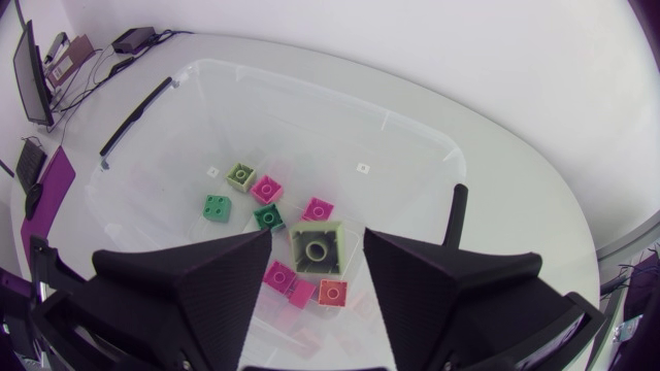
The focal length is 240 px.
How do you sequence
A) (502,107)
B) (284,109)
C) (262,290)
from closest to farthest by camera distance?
(284,109) → (262,290) → (502,107)

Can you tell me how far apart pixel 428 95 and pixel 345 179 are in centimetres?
29.2

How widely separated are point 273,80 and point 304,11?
1.249ft

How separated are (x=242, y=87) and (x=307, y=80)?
273mm

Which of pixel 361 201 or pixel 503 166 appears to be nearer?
pixel 361 201

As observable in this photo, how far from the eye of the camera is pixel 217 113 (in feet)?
0.817

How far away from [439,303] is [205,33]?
83.1cm

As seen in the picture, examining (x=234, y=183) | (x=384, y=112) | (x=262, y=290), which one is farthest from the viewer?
(x=234, y=183)

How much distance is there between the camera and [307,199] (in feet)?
1.052

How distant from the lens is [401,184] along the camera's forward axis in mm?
338

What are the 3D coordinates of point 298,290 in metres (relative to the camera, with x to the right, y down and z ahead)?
(-0.024, 0.128, 0.234)

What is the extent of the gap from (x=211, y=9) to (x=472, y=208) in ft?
2.625

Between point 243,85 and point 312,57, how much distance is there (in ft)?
1.166

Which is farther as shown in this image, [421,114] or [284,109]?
[421,114]

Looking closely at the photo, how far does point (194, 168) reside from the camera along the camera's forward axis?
34.4 cm

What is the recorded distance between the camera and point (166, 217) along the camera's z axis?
299mm

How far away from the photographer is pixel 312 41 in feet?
1.652

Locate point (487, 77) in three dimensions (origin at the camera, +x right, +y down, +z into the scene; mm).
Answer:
(350, -202, 371)

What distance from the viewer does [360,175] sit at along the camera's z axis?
13.39 inches

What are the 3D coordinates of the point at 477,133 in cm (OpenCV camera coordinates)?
(33.0, -8.5, 40.8)

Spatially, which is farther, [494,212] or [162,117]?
[162,117]

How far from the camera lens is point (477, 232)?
30.4 centimetres

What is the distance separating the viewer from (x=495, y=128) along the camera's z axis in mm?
423
